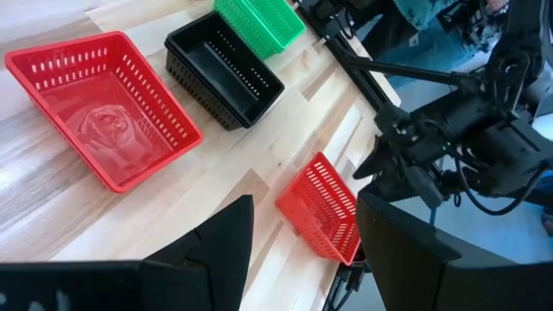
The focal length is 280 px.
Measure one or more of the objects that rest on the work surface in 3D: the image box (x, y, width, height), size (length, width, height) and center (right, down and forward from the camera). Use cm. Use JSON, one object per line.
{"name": "black plastic basket", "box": [165, 12, 119, 118], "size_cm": [16.1, 12.2, 6.4], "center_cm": [-8.3, -11.8, 42.8]}

